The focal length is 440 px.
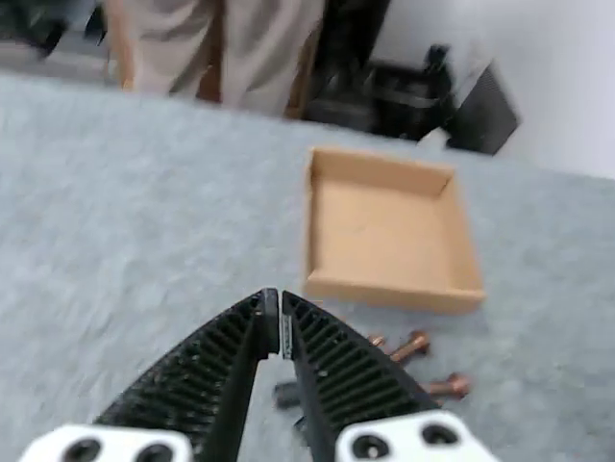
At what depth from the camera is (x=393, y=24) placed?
151.3 cm

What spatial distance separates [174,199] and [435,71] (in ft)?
4.517

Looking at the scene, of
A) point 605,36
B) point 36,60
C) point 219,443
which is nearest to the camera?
point 219,443

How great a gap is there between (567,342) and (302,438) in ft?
0.810

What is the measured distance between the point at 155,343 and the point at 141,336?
1.2cm

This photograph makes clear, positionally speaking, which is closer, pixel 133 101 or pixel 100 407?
pixel 100 407

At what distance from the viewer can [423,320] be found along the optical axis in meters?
0.377

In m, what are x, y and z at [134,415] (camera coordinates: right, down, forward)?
(-0.030, 0.036, 0.083)

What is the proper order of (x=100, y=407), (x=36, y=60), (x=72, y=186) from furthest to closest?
(x=36, y=60)
(x=72, y=186)
(x=100, y=407)

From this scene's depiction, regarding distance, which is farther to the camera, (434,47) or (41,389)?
(434,47)

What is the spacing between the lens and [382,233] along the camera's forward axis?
430 mm

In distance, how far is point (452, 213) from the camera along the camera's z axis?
1.403ft

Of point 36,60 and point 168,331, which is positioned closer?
point 168,331

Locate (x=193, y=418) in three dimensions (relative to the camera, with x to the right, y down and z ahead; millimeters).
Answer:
(-19, 36, 83)

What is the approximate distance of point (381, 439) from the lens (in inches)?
2.93

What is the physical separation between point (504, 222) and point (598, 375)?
15.9 centimetres

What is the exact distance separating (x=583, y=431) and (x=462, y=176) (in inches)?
10.34

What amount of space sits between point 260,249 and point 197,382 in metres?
0.309

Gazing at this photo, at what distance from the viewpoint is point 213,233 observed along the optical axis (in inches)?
16.02

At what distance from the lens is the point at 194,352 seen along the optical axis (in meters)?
0.102

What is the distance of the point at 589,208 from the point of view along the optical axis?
1.556ft

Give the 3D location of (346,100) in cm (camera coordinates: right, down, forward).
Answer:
(18.1, -44.4, 154.6)

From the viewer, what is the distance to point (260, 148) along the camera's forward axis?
0.475 metres
